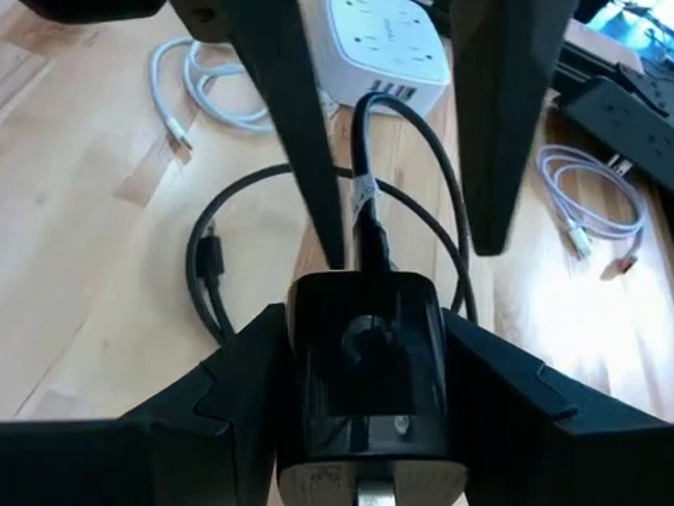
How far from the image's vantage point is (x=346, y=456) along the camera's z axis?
0.224 feet

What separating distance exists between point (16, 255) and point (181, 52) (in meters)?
0.19

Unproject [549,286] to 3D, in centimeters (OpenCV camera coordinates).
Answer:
(15.9, 2.5, 34.4)

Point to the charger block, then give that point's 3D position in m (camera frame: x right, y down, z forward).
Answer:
(362, 368), at (0.004, 0.019, 0.075)

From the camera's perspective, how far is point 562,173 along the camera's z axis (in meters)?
0.42

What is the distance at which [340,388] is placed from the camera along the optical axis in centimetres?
7.3

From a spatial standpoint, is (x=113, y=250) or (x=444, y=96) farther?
(x=444, y=96)

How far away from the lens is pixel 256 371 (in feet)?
0.24

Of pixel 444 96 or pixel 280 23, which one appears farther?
pixel 444 96

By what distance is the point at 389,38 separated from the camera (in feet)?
1.17

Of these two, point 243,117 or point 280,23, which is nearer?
point 280,23

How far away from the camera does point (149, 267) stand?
24.2 centimetres

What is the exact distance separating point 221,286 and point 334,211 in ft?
0.56

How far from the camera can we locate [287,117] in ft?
0.29

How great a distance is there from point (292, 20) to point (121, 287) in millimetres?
189

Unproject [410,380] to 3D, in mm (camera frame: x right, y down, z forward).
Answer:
(12, 21, 74)

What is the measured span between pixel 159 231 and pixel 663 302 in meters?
0.40

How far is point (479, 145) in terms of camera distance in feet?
0.33
